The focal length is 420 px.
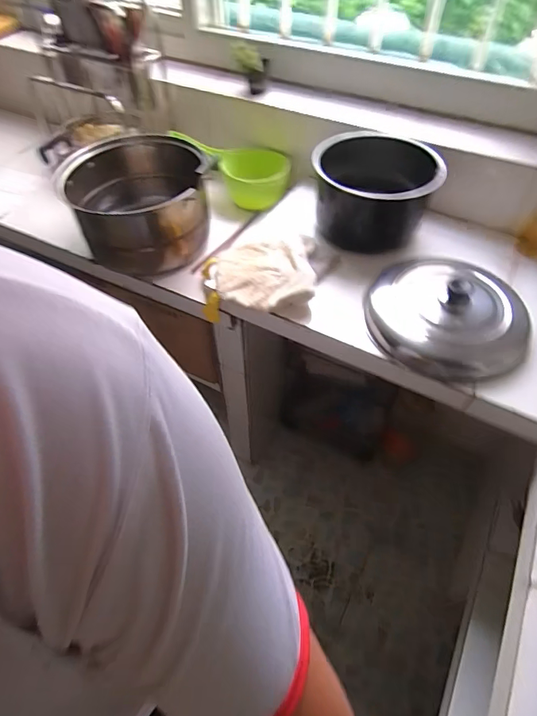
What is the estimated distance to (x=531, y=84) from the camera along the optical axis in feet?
2.656

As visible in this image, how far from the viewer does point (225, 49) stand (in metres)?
1.039

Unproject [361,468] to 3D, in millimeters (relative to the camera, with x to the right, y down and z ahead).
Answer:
(313, 374, 1412)

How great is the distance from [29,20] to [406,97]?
42.20 inches

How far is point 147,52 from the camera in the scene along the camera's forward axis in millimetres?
982

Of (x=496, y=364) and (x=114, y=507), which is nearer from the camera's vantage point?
(x=114, y=507)

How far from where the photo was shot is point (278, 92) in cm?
101.2

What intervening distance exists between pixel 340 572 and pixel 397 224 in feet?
3.123

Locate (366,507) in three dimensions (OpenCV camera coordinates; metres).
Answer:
(0.309, 0.476, 1.322)

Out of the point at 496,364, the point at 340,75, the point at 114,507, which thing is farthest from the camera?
the point at 340,75

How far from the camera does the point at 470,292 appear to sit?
2.242ft

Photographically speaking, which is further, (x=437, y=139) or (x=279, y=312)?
(x=437, y=139)

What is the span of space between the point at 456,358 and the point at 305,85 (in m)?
0.758

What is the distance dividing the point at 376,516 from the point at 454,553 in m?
0.237

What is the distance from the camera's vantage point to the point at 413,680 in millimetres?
1038

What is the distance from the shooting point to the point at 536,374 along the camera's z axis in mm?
660

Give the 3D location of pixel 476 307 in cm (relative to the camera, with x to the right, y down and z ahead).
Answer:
(33.4, -8.0, 68.5)

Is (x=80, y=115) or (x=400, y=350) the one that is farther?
(x=80, y=115)

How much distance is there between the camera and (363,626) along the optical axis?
45.63 inches

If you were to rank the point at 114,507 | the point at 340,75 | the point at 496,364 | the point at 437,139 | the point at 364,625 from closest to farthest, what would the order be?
the point at 114,507, the point at 496,364, the point at 437,139, the point at 340,75, the point at 364,625

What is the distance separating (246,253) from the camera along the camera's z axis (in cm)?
85.4

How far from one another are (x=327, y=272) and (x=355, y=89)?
0.486m

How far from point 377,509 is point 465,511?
265mm
